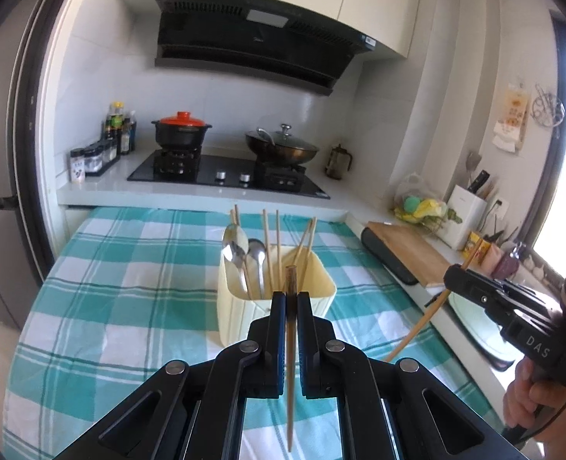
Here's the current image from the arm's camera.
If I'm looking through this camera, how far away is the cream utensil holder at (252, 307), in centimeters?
The camera is 28.7cm from the cream utensil holder at (252, 307).
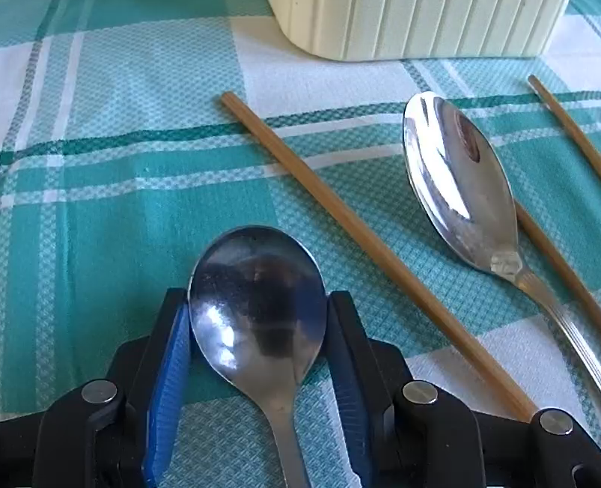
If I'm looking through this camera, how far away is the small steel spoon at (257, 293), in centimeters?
The camera is 11.0cm from the small steel spoon at (257, 293).
